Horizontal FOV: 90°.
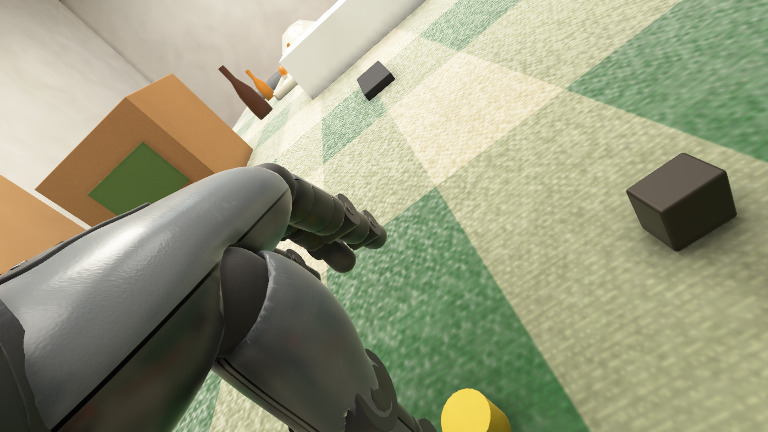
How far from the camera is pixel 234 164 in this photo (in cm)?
115.1

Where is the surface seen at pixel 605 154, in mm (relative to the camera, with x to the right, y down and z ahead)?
(162, -45, 281)

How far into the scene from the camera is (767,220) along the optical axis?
0.185 meters

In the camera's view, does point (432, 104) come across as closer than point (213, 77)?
Yes

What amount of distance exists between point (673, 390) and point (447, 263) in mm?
167

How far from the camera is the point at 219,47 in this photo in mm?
4898

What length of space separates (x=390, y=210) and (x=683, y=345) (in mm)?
293

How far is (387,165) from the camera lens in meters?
0.517

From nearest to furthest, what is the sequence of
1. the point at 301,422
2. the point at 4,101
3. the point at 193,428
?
the point at 301,422
the point at 193,428
the point at 4,101

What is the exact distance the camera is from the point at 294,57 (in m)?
1.180

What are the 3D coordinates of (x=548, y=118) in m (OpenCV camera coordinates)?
(0.152, -0.090, 0.355)

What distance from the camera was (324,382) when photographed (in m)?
0.089

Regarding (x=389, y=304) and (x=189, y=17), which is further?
(x=189, y=17)

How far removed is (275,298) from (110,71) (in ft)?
18.219

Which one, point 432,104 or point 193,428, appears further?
point 432,104

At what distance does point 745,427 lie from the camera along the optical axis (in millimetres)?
144

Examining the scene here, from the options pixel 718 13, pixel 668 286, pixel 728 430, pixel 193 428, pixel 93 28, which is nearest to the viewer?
pixel 728 430

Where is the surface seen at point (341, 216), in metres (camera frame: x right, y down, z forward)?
(-0.018, 0.000, 0.167)

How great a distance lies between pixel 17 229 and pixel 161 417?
9.974ft

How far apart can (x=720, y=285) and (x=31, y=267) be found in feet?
0.809

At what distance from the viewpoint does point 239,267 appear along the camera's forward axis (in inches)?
3.25

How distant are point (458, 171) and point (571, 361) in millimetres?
229

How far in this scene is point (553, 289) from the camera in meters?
0.234
